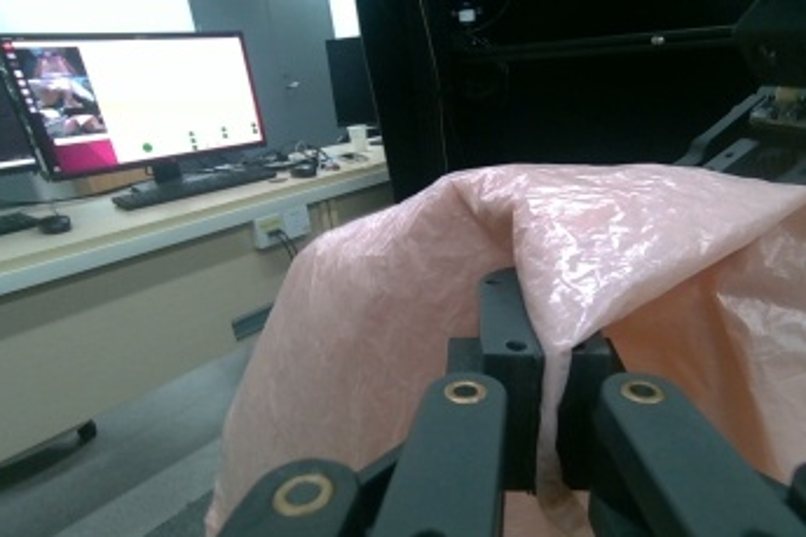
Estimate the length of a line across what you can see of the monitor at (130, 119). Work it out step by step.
Actual span: about 35.8 cm
Endpoints: (130, 35), (131, 168)
Apparent span = sqrt((131 - 130)^2 + (168 - 35)^2) = 133 px
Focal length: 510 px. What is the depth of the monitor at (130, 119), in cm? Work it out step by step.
Distance = focal length * actual span / apparent span = 510 * 35.8 / 133 = 137.3 cm
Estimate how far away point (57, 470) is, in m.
1.49
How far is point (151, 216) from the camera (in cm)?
124.4
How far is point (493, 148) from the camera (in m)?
1.48
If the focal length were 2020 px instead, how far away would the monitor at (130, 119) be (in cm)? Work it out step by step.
Distance = focal length * actual span / apparent span = 2020 * 35.8 / 133 = 543.7 cm
